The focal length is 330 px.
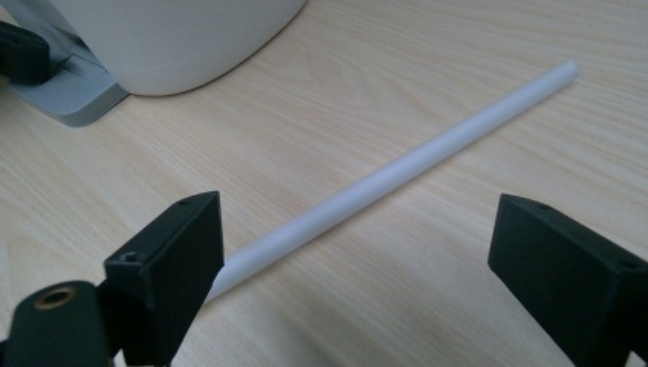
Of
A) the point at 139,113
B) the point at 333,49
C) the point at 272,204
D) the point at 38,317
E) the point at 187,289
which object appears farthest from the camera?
the point at 333,49

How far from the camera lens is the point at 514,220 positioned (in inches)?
3.16

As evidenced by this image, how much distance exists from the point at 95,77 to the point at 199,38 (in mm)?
73

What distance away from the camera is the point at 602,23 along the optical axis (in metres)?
0.214

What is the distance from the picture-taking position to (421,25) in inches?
8.85

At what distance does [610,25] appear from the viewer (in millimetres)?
213

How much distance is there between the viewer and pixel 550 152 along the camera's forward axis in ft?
0.526

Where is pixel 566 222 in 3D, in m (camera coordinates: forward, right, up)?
(0.070, 0.052, -0.008)

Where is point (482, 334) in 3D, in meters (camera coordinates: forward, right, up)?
(0.118, 0.057, -0.054)

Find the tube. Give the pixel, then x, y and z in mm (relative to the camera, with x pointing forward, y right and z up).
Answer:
(398, 173), at (149, 33, 4)

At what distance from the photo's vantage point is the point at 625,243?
13.3 cm

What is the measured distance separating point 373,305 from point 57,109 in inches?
7.82

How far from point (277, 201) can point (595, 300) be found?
4.66 inches

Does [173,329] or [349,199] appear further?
[349,199]

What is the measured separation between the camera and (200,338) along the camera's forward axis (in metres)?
0.123

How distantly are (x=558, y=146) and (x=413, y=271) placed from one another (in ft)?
0.330

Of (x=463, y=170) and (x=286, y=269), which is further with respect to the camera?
(x=463, y=170)

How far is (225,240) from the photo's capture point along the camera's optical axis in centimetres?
14.4
